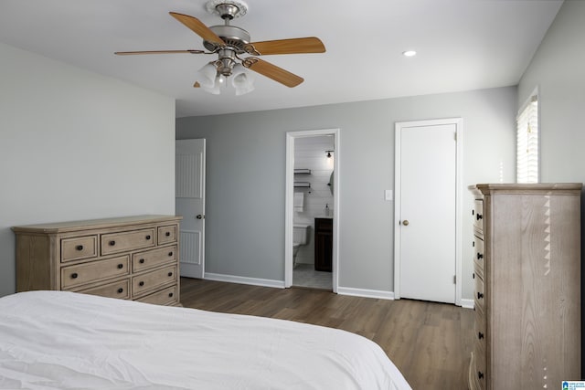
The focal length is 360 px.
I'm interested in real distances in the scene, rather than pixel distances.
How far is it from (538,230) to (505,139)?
2488 mm

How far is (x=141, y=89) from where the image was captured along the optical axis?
3.99 m

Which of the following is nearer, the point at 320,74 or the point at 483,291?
the point at 483,291

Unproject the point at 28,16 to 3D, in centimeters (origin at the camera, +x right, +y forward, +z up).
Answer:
(-173, 238, 117)

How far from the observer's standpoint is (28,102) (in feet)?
9.64

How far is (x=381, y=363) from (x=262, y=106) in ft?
13.0

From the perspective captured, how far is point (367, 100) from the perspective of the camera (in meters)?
4.42

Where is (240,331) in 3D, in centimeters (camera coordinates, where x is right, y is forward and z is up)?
(-19, 136, -51)

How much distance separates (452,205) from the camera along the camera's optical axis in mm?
4074

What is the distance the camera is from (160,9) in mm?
2258

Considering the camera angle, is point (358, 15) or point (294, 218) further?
point (294, 218)

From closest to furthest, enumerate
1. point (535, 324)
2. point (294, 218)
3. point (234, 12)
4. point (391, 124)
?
point (535, 324), point (234, 12), point (391, 124), point (294, 218)

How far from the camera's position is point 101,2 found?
219 cm

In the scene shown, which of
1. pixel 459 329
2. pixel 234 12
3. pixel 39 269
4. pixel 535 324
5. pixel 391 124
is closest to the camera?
pixel 535 324

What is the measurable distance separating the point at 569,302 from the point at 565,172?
855mm

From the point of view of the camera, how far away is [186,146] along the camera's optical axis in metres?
5.30

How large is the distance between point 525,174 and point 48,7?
13.1ft

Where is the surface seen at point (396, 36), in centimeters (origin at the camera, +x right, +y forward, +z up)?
(75, 262, 115)

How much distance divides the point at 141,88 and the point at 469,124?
3649 mm

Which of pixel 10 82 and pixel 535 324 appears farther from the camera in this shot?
pixel 10 82

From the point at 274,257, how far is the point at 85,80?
2984 mm

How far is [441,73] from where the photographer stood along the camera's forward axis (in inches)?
135

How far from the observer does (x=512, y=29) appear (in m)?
2.52
